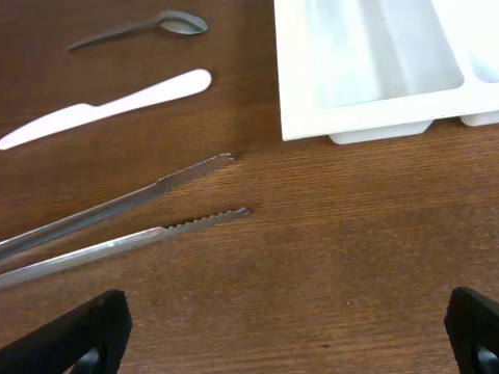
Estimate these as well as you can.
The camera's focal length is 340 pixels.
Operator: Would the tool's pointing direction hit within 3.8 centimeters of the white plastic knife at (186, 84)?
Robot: no
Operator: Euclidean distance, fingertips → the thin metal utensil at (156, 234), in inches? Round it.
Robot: The gap is 5 inches.
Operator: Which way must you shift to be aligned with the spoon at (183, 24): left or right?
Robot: Should be left.
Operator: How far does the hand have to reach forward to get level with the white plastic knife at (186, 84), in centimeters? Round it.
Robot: 19 centimeters more.
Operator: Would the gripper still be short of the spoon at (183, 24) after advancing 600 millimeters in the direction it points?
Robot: no
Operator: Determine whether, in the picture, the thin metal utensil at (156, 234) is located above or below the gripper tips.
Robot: The thin metal utensil at (156, 234) appears above the gripper tips in the picture.
